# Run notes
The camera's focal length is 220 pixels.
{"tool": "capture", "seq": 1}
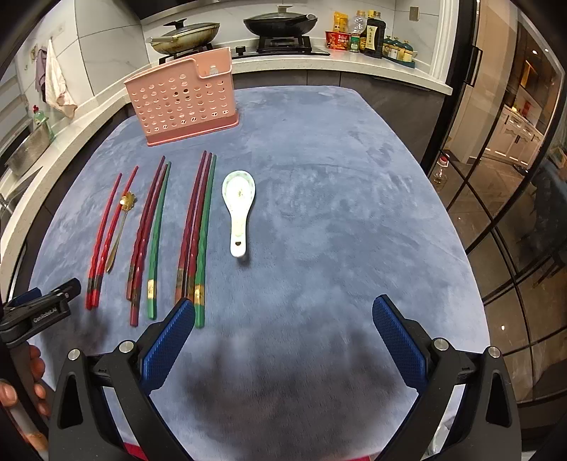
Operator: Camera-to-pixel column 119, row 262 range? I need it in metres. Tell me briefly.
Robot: Around 0.202 m.
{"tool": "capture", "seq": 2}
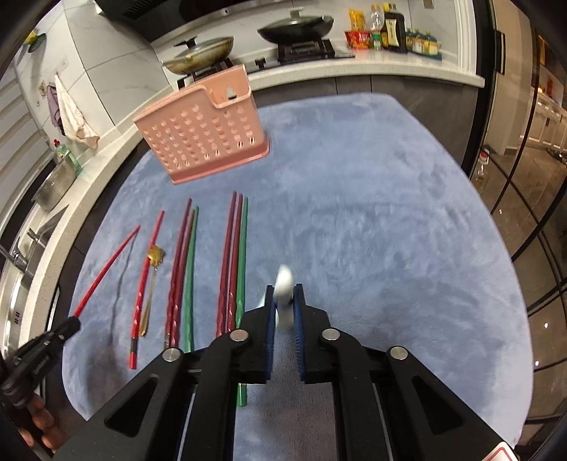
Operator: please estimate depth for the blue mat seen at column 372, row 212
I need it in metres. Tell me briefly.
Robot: Looks like 0.225 m.
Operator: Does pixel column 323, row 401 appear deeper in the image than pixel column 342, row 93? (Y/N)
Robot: N
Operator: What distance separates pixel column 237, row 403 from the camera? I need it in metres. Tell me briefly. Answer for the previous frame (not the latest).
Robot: That's 0.132 m.
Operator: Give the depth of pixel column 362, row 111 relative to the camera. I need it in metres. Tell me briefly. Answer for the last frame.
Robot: Depth: 0.363 m.
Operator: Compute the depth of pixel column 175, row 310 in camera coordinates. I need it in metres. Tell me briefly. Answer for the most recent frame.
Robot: Close to 0.206 m.
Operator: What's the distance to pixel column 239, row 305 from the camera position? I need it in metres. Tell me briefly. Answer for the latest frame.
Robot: Close to 0.196 m.
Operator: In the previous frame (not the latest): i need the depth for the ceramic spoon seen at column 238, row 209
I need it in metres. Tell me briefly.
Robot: Close to 0.226 m.
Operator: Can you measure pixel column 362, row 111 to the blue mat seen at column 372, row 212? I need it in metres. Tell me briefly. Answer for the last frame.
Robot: They're about 0.268 m apart.
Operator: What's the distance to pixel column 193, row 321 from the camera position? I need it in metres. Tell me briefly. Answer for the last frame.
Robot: The camera is 0.199 m from pixel column 193, row 321.
